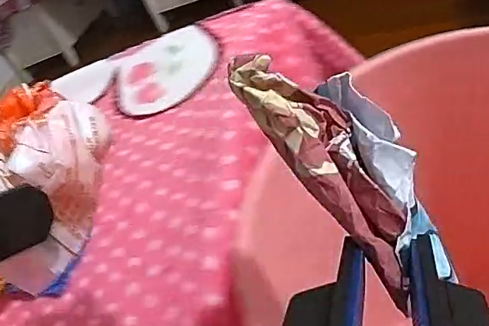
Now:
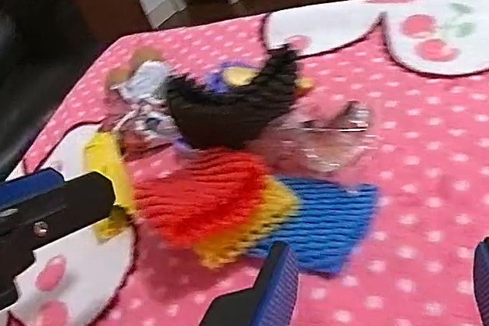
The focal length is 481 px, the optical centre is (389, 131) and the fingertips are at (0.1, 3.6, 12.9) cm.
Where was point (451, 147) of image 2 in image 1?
[143, 176]
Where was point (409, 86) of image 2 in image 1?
[125, 130]
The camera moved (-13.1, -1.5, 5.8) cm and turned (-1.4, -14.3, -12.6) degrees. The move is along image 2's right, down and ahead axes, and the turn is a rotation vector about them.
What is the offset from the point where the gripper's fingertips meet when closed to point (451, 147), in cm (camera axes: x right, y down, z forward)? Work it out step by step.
Same point in image 1: (143, 176)
Lens distortion: too large to triangulate
Depth ≈ 27.9 cm
Right of the camera = (x - centre x) · depth / focal length = (451 - 389) · 27.9 / 481 = 3.6 cm
Down from the camera = (y - centre y) · depth / focal length = (147 - 131) · 27.9 / 481 = 0.9 cm
Offset = (right, down, depth) - fingertips = (3.6, 0.9, 27.9) - (0.1, 3.6, 12.9) = (3.5, -2.7, 15.0) cm
Would closing now pinch that exact spot? no
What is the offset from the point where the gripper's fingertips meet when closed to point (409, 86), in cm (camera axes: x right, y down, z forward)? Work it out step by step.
Same point in image 1: (125, 130)
Lens distortion: too large to triangulate
Depth ≈ 33.3 cm
Right of the camera = (x - centre x) · depth / focal length = (409 - 389) · 33.3 / 481 = 1.4 cm
Down from the camera = (y - centre y) · depth / focal length = (86 - 131) · 33.3 / 481 = -3.1 cm
Offset = (right, down, depth) - fingertips = (1.4, -3.1, 33.3) - (0.1, 3.6, 12.9) = (1.3, -6.7, 20.4) cm
Would closing now pinch that exact spot? no
